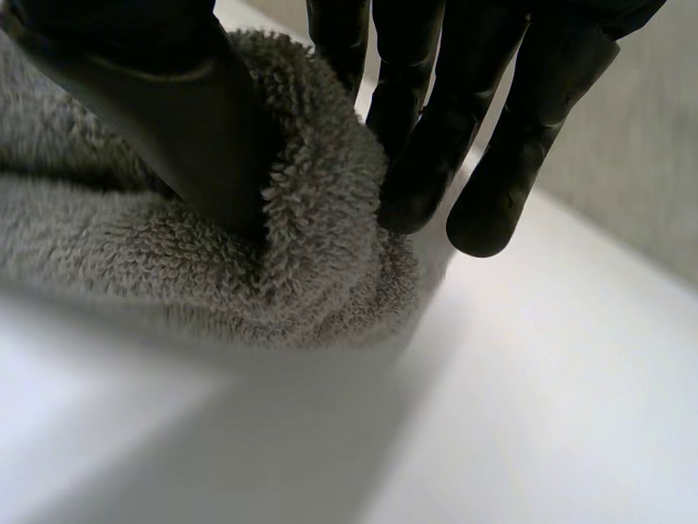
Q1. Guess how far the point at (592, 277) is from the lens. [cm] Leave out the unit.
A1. 47.1

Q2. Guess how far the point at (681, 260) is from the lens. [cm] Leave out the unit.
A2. 54.7

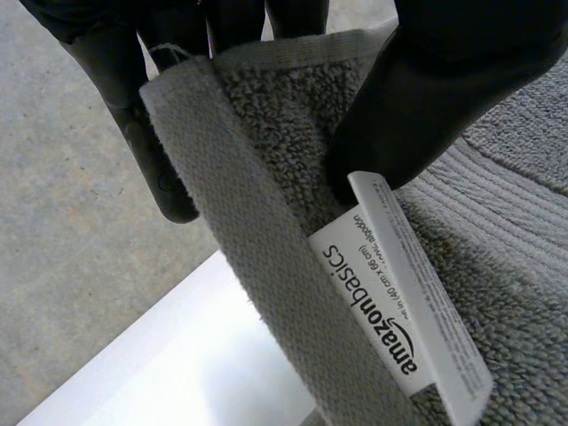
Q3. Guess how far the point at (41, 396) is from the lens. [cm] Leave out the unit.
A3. 43.1

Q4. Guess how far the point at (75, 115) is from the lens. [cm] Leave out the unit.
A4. 44.9

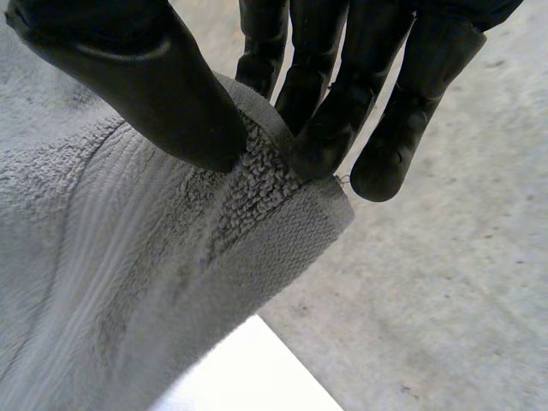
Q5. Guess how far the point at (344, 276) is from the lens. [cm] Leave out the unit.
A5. 62.7

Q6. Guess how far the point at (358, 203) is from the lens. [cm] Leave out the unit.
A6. 62.2

